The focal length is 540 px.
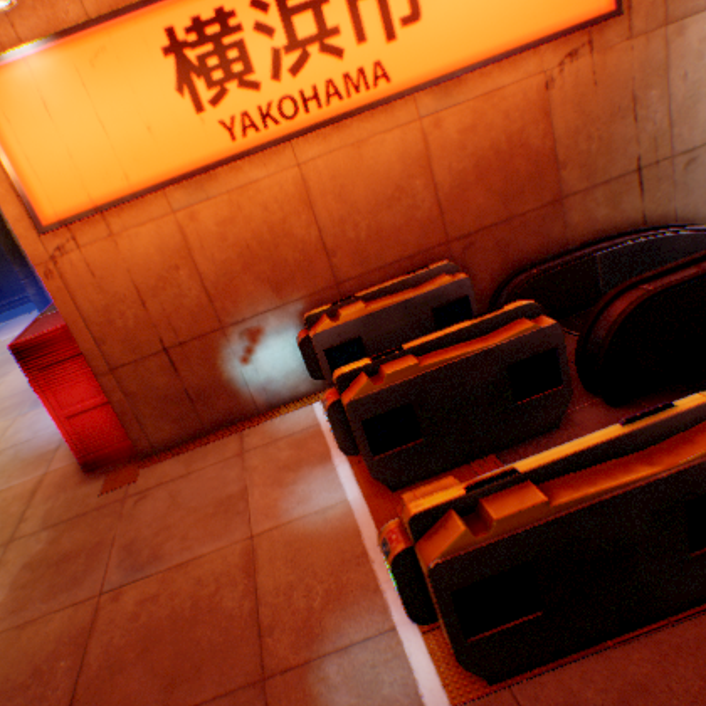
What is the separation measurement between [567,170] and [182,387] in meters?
5.51

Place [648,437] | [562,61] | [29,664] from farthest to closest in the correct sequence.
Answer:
1. [562,61]
2. [29,664]
3. [648,437]

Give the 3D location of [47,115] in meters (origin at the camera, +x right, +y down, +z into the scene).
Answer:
(-3.10, -2.41, 5.18)

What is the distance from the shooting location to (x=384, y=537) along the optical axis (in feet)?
10.6

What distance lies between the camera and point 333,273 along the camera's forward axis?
21.9 feet

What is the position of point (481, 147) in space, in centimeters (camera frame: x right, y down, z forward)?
(148, -244, 658)

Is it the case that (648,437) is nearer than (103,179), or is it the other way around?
(648,437)

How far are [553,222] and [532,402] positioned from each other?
3.13 m

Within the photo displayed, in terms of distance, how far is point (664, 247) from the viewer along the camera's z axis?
7067 mm

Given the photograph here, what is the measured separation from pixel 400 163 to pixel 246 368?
3129mm

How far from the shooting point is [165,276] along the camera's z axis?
6195 millimetres

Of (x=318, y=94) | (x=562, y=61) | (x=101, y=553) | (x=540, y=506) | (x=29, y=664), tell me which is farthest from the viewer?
(x=562, y=61)

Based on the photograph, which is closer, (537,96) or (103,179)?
(103,179)

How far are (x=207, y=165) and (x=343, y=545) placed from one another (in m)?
4.12

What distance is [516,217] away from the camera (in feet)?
23.0

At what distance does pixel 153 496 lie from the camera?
6066 mm

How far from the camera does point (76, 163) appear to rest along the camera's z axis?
5.39 m

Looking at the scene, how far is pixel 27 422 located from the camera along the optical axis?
9.47m

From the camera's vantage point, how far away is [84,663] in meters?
4.16

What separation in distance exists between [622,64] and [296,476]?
6036 millimetres

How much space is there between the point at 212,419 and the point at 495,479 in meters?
4.79

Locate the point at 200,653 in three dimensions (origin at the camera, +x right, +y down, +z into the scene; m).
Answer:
(-1.17, 2.28, 3.98)

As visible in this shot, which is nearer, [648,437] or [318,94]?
[648,437]
